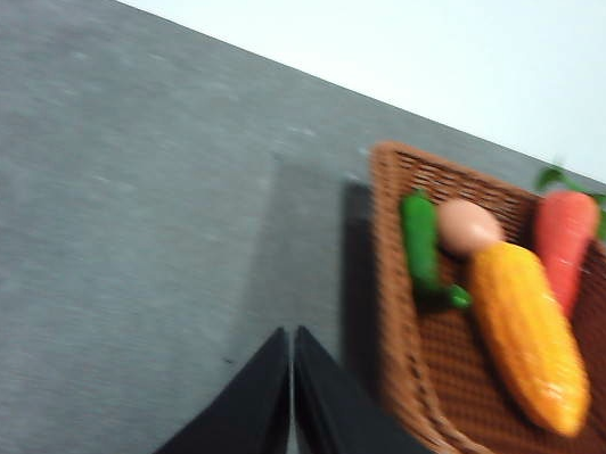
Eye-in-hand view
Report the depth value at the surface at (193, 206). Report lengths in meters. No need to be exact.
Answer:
0.36 m
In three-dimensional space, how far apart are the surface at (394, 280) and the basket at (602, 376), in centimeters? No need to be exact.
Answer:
17 cm
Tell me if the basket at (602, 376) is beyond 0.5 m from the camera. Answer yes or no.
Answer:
no
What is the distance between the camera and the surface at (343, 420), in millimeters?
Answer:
81 mm
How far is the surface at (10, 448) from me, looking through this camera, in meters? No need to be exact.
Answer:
0.20 m
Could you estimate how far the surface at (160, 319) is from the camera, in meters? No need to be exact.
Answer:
0.27 m
